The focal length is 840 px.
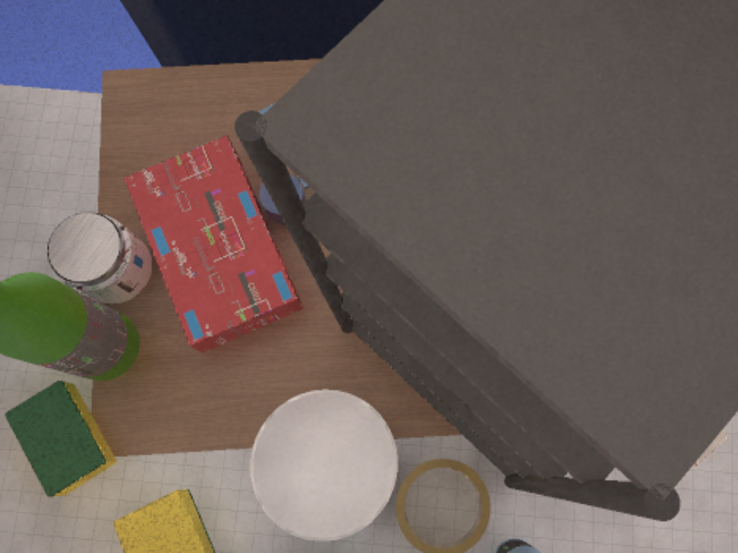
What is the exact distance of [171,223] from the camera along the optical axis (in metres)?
0.892

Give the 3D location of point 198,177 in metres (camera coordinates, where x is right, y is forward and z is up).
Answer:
(-0.181, 0.901, 0.105)

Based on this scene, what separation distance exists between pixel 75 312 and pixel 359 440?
31.1 centimetres

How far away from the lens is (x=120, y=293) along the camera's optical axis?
895mm

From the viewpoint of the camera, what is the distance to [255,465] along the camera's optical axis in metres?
0.832

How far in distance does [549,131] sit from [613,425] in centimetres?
13.1

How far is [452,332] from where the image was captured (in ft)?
1.594

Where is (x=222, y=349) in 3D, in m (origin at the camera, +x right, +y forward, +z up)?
(-0.157, 0.913, -0.079)

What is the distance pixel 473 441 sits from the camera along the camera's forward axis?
2.830 feet

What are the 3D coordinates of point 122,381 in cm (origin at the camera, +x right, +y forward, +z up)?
(-26.1, 91.2, -11.2)

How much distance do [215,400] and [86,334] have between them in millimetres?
175

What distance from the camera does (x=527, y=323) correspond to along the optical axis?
35.1cm

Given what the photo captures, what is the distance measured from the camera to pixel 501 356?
35.0cm

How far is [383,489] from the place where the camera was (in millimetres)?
840

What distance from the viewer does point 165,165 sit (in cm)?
90.7
